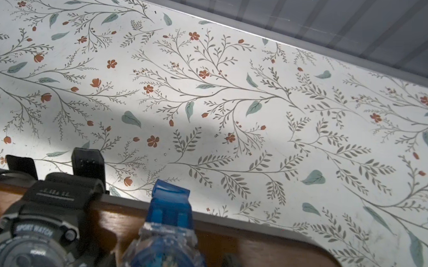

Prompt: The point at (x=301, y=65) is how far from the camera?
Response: 38.9 centimetres

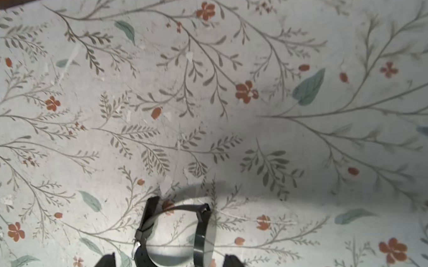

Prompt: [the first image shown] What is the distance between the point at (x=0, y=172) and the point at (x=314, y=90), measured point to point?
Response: 39.3 centimetres

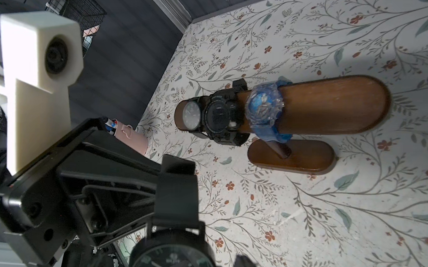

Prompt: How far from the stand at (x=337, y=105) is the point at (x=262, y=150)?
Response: 18.6 centimetres

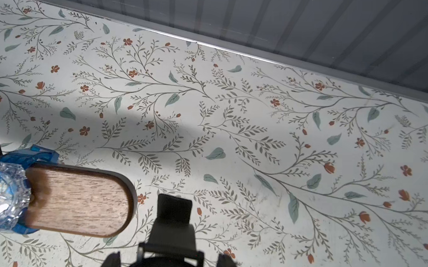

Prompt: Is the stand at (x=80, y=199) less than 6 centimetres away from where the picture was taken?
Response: no

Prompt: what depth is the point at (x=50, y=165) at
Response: 14.0 centimetres

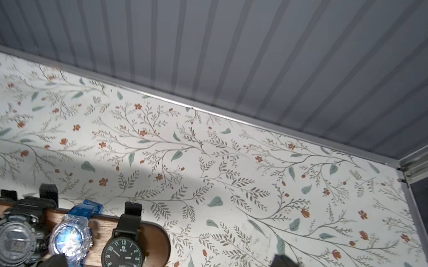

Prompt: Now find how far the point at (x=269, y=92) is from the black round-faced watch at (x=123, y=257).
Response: 45.1 centimetres

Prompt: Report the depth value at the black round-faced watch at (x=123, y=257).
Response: 17.8 centimetres

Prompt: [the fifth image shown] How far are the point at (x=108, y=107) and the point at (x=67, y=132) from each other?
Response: 10.5 centimetres

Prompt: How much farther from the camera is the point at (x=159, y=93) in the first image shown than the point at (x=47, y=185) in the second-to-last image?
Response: 17.6 centimetres

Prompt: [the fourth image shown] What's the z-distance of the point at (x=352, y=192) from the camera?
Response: 36.2 centimetres

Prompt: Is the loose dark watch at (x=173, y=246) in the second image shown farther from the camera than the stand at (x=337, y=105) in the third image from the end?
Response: no

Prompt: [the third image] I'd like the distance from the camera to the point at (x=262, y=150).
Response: 38.7 centimetres

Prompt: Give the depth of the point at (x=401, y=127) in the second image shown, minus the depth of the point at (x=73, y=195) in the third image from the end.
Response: 8.8 centimetres

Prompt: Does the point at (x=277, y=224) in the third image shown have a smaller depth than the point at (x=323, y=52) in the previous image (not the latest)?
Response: yes

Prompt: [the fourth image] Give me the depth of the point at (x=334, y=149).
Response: 39.0 centimetres

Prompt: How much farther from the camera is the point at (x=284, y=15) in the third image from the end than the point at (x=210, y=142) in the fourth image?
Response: 17.2 centimetres

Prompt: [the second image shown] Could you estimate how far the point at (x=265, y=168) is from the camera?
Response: 19.0 centimetres

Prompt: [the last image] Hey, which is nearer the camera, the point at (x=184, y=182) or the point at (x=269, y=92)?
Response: the point at (x=184, y=182)

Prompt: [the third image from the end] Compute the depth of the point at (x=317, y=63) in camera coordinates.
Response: 42.1 centimetres

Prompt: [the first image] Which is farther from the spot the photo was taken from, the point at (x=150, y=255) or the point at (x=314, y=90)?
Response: the point at (x=314, y=90)

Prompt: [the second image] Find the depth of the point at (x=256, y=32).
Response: 19.7 centimetres

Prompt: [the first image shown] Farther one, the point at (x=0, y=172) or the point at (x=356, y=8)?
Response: the point at (x=356, y=8)

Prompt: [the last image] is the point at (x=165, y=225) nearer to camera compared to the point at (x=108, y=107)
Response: yes

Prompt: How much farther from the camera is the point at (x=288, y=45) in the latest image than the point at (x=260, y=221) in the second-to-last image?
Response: 13.5 centimetres

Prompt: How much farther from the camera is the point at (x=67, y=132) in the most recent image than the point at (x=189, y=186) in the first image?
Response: 13.8 centimetres

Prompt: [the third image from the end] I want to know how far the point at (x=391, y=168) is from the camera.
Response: 30.0 centimetres

